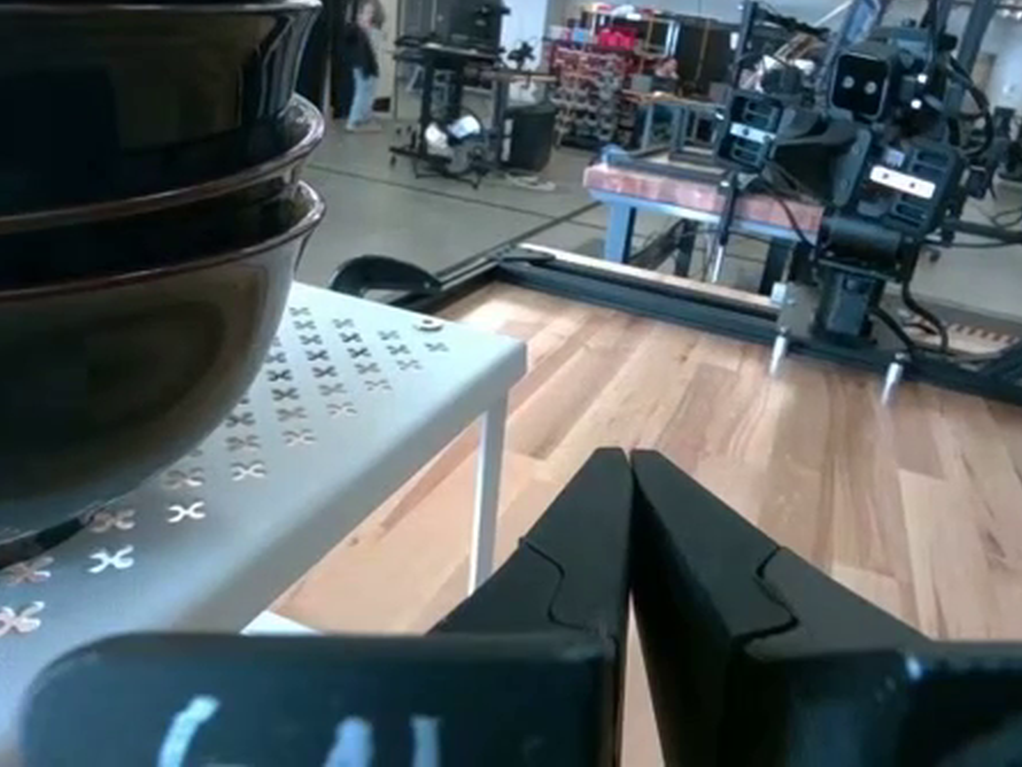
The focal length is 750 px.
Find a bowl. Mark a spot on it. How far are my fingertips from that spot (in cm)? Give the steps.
Where the fingertips would meet: pixel (639, 490), depth ≈ 11.0 cm
Bowl: pixel (17, 109), depth ≈ 8.9 cm
Ahead = object depth - fingertip depth = 8.9 - 11.0 = -2.1 cm
Right of the fingertips ≈ -7.7 cm
Down from the fingertips ≈ -5.0 cm
Total distance = √(ahead² + right² + down²) = √((-2.1)² + (-7.7)² + (-5.0)²) = 9.4 cm
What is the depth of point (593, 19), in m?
4.068
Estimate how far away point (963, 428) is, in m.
0.634
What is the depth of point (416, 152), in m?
4.479
